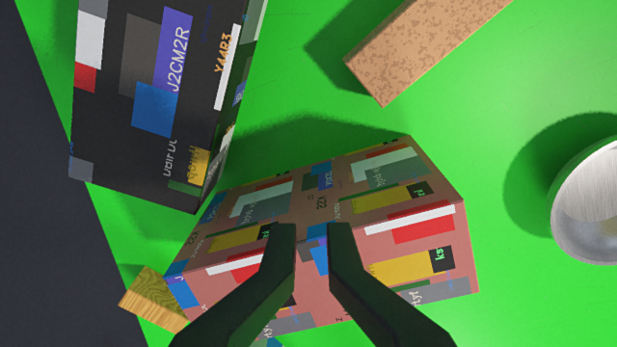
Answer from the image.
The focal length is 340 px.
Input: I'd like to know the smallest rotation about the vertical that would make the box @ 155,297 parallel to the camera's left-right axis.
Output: around 36 degrees
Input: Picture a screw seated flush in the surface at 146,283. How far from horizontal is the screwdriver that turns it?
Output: around 0 degrees
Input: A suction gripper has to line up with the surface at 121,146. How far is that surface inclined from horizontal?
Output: around 0 degrees
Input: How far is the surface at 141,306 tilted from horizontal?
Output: around 0 degrees
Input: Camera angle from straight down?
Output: around 24 degrees
